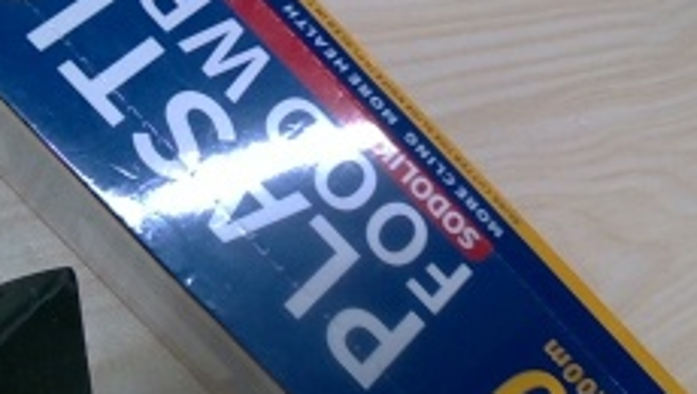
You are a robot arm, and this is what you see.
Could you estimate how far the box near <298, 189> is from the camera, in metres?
0.10 m

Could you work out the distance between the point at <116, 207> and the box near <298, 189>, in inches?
1 in

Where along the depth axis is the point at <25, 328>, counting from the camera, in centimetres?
7 cm

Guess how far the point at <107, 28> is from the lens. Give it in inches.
4 in

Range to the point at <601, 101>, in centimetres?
20 cm

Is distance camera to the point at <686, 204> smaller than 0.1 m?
nope

